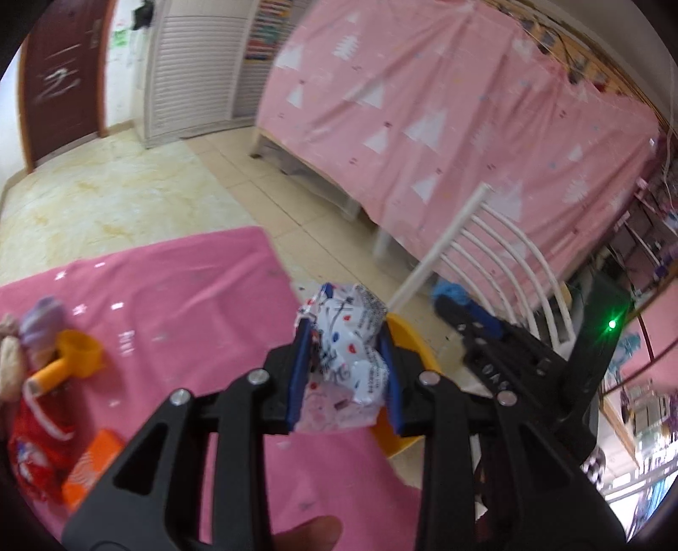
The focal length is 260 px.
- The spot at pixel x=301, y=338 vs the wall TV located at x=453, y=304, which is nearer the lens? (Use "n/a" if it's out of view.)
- n/a
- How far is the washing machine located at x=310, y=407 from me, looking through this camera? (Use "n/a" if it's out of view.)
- n/a
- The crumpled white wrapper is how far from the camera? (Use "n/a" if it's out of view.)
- 0.09 m.
